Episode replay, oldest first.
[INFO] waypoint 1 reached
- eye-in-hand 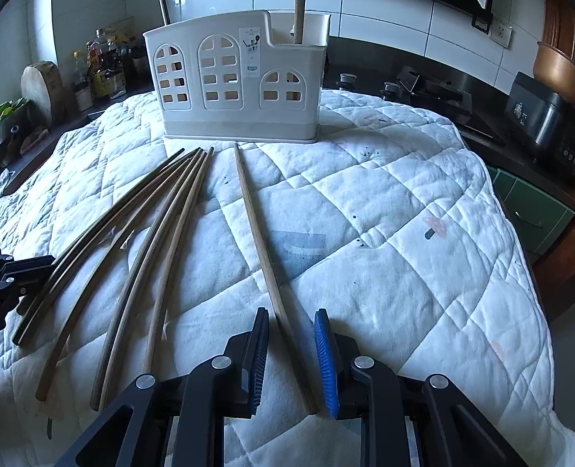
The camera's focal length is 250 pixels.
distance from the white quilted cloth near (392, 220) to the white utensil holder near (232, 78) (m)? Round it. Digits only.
0.19
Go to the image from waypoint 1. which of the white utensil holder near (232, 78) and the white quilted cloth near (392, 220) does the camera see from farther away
white utensil holder
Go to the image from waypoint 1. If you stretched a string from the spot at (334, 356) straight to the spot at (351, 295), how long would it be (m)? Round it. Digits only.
0.06
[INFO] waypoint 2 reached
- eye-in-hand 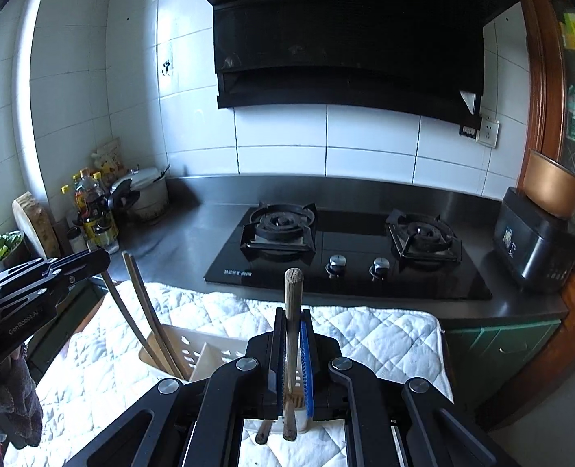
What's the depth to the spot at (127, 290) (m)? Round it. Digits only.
0.51
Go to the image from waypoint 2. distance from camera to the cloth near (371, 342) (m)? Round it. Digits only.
0.38
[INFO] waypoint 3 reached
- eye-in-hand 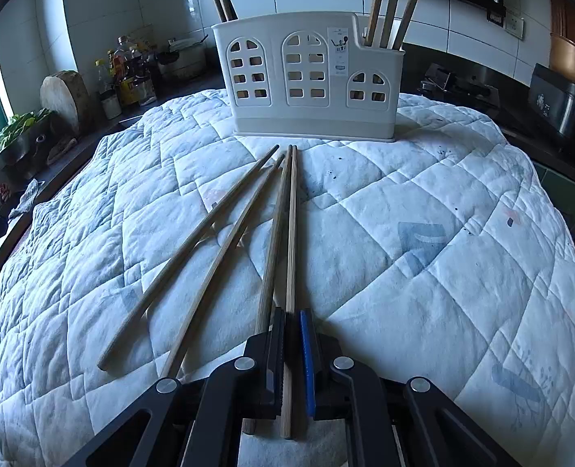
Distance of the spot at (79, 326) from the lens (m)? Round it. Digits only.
0.12
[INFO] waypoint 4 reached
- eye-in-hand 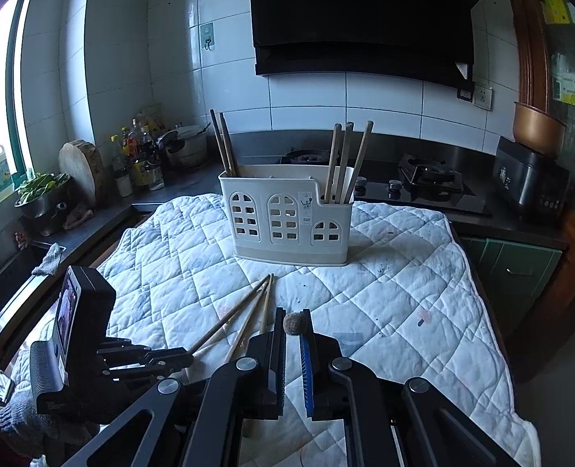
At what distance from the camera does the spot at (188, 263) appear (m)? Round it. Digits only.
0.41
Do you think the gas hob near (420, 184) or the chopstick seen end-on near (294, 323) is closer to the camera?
chopstick seen end-on
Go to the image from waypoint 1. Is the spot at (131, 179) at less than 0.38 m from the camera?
Yes.
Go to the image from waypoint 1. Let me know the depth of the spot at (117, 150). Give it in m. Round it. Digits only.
0.26
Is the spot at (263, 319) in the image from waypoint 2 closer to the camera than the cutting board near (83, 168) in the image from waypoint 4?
Yes.
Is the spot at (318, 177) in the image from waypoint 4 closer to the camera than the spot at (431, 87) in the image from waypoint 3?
Yes.
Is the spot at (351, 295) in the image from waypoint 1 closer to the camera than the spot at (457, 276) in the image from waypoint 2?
Yes.
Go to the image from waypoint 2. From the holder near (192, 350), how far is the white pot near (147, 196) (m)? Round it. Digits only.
0.75
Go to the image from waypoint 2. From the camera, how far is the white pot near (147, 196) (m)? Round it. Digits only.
0.83
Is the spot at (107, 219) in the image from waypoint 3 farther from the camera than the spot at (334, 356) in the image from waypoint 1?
Yes.
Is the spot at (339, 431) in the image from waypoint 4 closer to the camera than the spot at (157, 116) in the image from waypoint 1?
Yes.
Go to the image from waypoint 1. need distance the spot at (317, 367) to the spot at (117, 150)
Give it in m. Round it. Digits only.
0.33
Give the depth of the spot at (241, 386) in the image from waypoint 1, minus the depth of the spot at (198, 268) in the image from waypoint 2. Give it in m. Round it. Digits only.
-0.56
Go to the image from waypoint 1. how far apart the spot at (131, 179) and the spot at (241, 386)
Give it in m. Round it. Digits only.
0.23
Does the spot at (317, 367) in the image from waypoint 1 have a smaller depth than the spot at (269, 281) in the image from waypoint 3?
Yes.
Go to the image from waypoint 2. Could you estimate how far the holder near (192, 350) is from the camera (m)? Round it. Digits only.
0.27
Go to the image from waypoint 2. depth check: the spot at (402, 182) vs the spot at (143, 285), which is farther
spot at (402, 182)
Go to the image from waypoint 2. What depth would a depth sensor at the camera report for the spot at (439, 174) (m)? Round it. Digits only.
0.79
